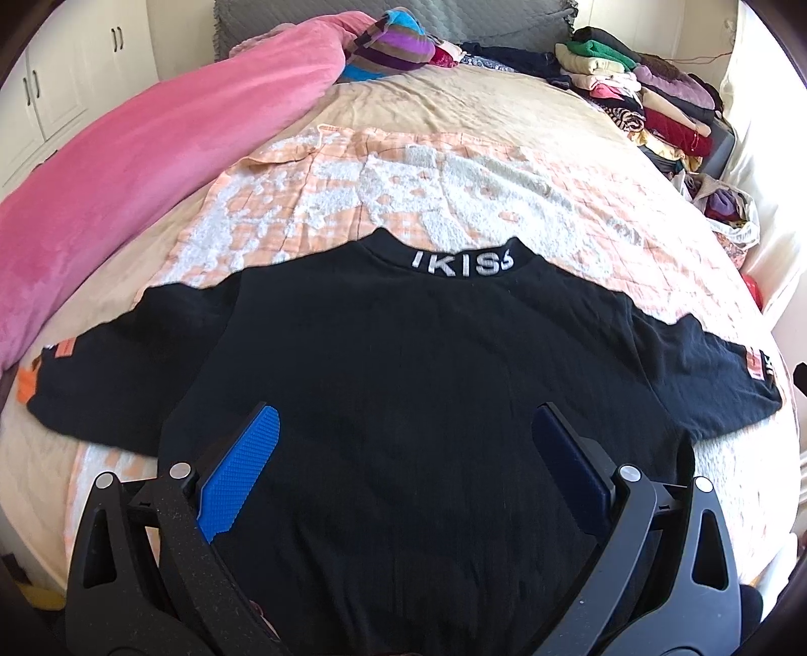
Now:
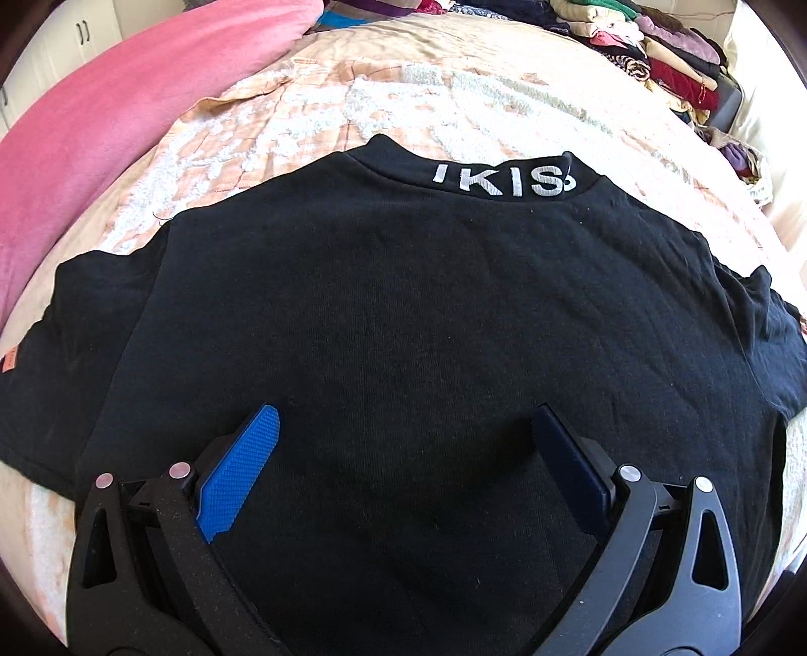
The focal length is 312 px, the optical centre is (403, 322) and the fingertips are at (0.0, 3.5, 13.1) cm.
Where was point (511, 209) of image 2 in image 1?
[460, 284]
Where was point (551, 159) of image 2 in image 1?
[492, 248]
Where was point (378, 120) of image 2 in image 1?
[383, 204]
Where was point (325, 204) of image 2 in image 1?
[344, 276]
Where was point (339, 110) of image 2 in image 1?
[354, 190]
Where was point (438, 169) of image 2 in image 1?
[416, 256]
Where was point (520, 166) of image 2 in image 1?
[470, 254]
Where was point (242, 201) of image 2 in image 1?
[290, 267]
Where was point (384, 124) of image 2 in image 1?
[386, 208]
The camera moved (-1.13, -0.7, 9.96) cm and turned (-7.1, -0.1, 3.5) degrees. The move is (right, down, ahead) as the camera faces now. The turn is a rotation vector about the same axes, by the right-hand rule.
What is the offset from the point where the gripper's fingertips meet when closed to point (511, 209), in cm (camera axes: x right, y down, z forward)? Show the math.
Same point in image 1: (460, 284)
Lens distortion: too large to triangulate
Depth ≈ 14.3 cm
Right of the camera ≈ 5.4 cm
Down from the camera ≈ -5.7 cm
Offset = (right, down, depth) - fingertips = (5.4, -5.7, 14.3) - (0.0, 3.5, 13.1) = (5.4, -9.2, 1.2) cm
Between the fingers? no
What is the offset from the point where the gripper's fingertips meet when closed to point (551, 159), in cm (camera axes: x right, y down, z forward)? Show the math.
Same point in image 1: (492, 248)
Lens distortion: too large to triangulate
Depth ≈ 15.0 cm
Right of the camera ≈ 8.7 cm
Down from the camera ≈ -9.6 cm
Offset = (right, down, depth) - fingertips = (8.7, -9.6, 15.0) - (0.0, 3.5, 13.1) = (8.7, -13.1, 1.9) cm
Between the fingers? no
